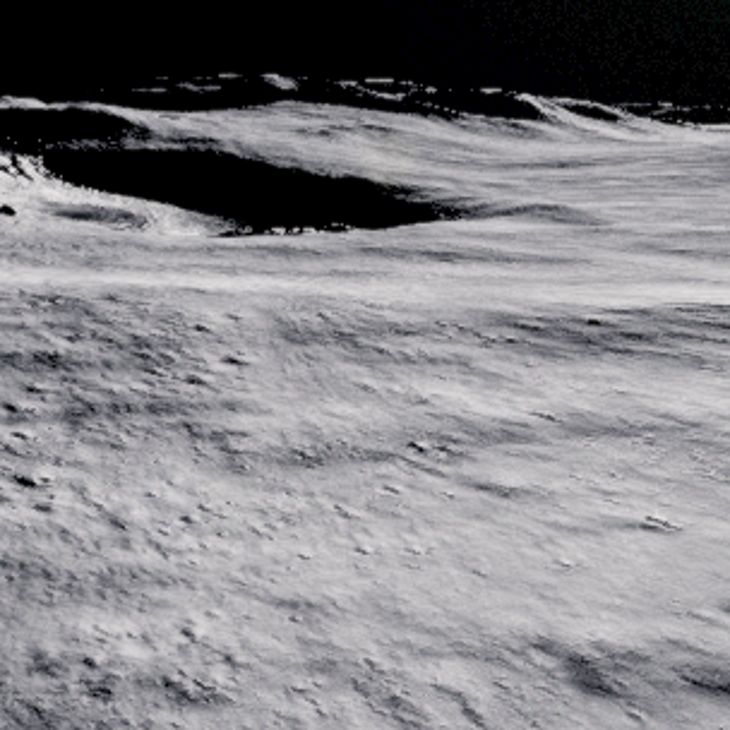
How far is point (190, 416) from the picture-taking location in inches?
1053

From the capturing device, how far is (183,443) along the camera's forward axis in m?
24.3

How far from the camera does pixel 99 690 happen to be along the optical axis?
1256 cm

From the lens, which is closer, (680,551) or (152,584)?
(152,584)

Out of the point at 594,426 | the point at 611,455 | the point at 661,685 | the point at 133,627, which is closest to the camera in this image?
the point at 661,685

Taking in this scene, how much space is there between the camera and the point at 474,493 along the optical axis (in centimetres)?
2088

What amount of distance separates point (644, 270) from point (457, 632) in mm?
66202

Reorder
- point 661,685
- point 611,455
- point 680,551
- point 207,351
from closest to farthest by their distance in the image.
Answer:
point 661,685 → point 680,551 → point 611,455 → point 207,351

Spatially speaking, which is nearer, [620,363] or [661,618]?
[661,618]

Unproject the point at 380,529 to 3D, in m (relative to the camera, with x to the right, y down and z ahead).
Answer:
(0.28, 3.84, 18.64)

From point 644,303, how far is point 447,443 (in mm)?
27238

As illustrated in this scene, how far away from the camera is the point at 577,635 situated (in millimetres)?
14155

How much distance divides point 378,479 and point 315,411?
21.0 feet

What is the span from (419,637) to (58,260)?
66.9 meters

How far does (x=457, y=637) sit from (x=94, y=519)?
976cm

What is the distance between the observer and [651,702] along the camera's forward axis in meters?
12.4

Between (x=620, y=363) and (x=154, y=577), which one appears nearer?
(x=154, y=577)

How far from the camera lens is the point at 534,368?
34213 mm

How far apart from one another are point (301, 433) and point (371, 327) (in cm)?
1519

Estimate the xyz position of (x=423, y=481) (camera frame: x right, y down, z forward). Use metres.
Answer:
(1.51, 3.15, 21.69)

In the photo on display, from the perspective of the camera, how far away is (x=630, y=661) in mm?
13378

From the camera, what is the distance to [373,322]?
4093 cm

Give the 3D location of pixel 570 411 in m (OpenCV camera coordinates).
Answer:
(7.17, 1.59, 28.49)
